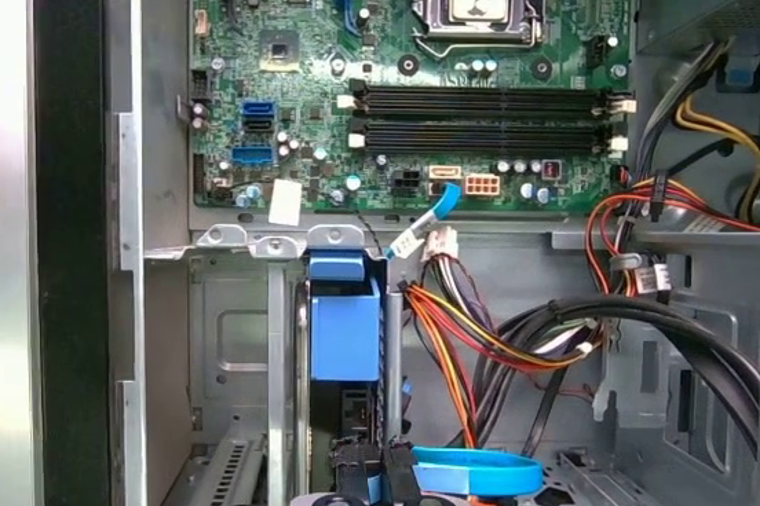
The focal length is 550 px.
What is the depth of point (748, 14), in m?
0.261
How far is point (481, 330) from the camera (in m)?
0.248
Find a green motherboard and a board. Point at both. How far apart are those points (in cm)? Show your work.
Green motherboard: at (379, 63), depth: about 30.4 cm
Board: at (277, 47), depth: about 30.2 cm
Difference across the image: about 5.7 cm
Depth difference = 30.4 - 30.2 = 0.2 cm
Distance = sqrt(difference across the image^2 + depth difference^2) = sqrt(5.7^2 + 0.2^2) = 5.7 cm
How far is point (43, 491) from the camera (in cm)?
15.3
